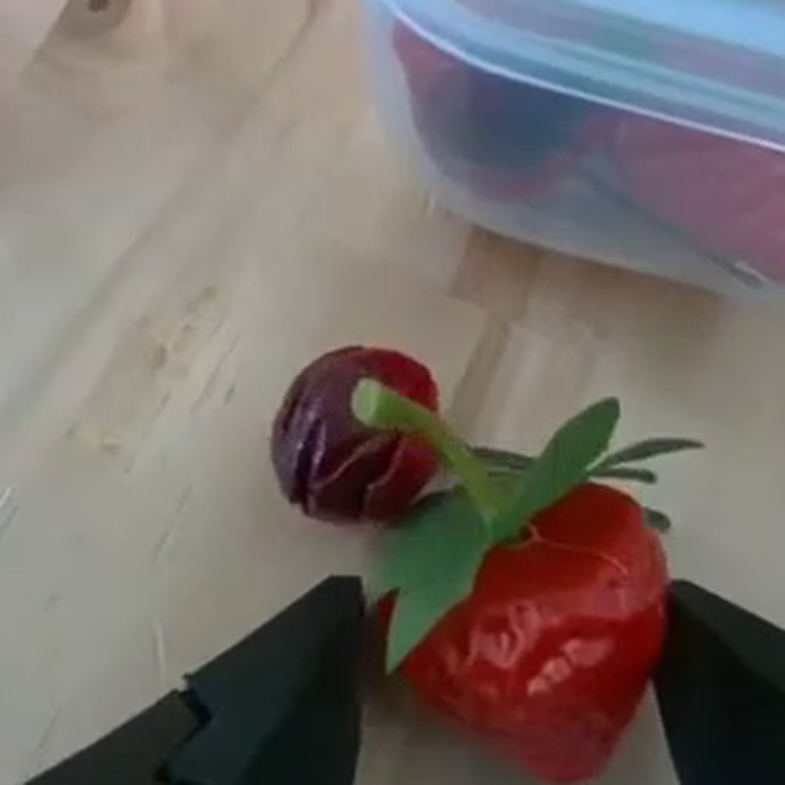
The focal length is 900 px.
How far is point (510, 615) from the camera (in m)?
0.096
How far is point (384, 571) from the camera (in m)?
0.109
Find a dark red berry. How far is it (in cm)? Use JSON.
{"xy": [334, 439], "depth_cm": 10.1}
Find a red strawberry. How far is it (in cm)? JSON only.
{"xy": [538, 632], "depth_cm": 9.5}
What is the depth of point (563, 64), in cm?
7.9
